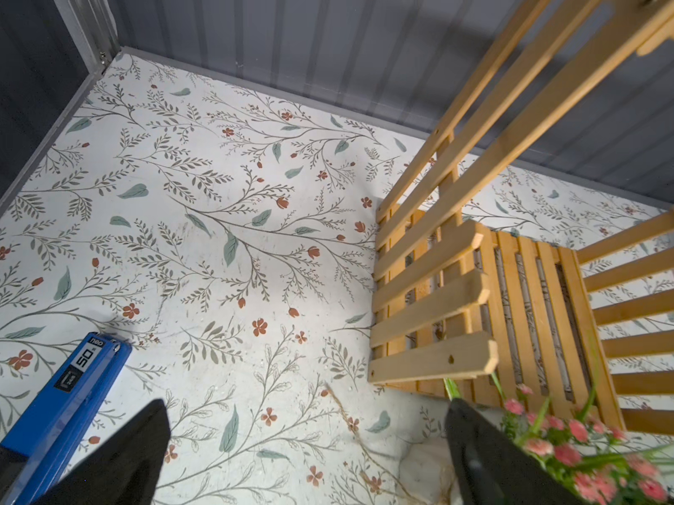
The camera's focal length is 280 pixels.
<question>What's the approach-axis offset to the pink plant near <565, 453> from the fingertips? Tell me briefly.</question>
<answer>1.1 in or so.</answer>
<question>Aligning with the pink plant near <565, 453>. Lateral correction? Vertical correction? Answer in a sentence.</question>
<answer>Move the gripper 5.5 in to the right and 2.8 in down.</answer>
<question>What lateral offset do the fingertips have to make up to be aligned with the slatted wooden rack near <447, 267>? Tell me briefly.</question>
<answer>Looks like 4.1 in to the right.</answer>
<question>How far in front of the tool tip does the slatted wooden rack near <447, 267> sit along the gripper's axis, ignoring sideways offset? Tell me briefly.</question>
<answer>About 4.7 in along the axis.</answer>
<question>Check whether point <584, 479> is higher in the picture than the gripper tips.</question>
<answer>No.</answer>
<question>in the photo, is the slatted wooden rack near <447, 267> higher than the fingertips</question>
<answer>Yes.</answer>
